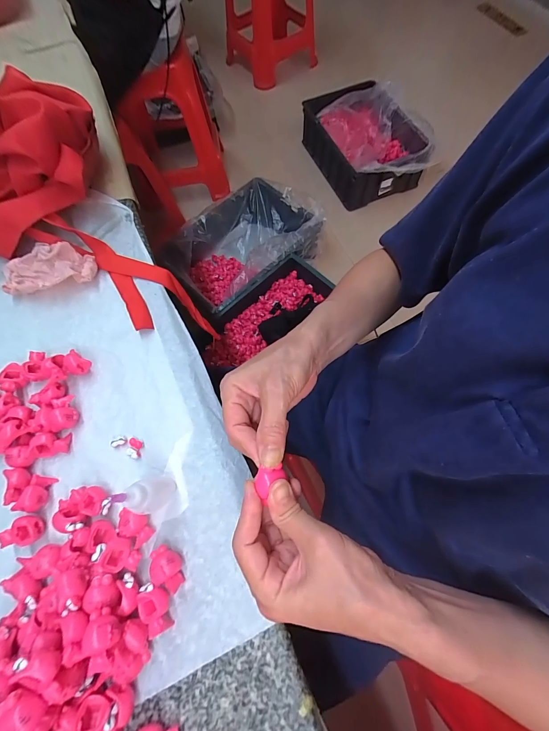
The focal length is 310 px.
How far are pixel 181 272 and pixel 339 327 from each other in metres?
0.901

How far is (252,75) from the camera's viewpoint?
1.476 m

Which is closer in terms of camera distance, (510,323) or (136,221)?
(510,323)

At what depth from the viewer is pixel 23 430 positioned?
30.4 cm

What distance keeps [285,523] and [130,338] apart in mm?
267

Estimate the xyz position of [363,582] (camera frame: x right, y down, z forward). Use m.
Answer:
(0.053, 0.128, 0.184)

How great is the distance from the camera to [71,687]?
0.222 meters

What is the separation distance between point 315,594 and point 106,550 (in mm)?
178

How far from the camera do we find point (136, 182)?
0.955 metres

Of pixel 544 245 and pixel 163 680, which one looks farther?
pixel 163 680

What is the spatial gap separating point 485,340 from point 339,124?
1.428 meters

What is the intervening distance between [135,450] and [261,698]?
22.7 cm

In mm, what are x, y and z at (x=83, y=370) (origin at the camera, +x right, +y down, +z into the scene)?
(-205, 5, 334)

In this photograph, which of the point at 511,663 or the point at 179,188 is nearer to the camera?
the point at 511,663

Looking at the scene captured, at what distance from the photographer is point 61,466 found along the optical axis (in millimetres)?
312

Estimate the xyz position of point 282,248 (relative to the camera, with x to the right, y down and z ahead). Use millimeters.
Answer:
(27, -384, 1023)

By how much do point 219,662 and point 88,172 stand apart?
0.572 m

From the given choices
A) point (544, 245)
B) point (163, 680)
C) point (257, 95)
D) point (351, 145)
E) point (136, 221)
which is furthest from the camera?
point (257, 95)

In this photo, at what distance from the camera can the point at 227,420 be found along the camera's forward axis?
0.244 meters

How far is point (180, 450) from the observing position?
311 mm

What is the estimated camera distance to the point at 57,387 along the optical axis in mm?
325

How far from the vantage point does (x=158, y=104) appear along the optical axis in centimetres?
121.4

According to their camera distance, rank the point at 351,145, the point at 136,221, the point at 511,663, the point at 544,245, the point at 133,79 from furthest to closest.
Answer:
the point at 351,145 > the point at 133,79 > the point at 136,221 > the point at 511,663 > the point at 544,245
